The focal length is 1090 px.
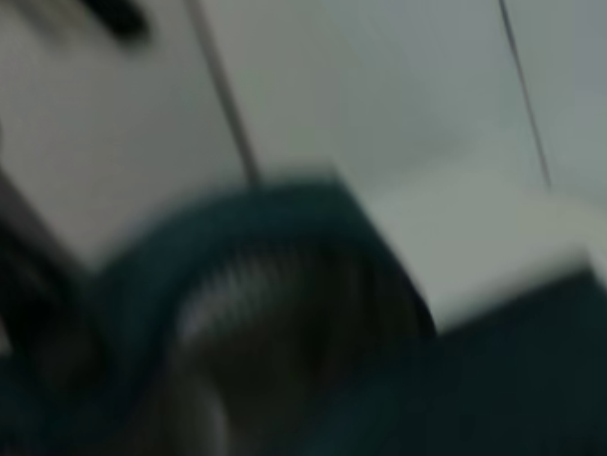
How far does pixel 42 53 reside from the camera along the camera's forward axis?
1.356 m

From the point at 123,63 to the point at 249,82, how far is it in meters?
0.214

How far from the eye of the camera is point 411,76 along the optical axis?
839 mm

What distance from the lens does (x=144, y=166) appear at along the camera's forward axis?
1.435 m

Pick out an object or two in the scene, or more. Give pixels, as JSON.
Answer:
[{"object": "bag", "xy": [438, 444]}]

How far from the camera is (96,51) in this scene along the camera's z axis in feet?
4.489

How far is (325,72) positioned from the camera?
1.001 meters

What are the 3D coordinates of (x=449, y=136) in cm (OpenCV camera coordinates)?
(11.1, -7.0, 82.5)

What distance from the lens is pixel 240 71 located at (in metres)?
1.252

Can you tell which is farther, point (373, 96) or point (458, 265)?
point (373, 96)

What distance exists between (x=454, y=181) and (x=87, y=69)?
2.220 feet

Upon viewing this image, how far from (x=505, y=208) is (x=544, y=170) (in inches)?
2.27

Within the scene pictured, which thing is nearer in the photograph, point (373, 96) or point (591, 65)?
point (591, 65)

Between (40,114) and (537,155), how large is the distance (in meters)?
0.822

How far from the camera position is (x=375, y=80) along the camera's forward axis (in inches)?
35.59

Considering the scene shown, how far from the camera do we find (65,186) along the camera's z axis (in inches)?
56.00

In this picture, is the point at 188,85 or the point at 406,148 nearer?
the point at 406,148

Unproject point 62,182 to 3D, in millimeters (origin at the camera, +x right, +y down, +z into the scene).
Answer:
(-302, -58, 1419)
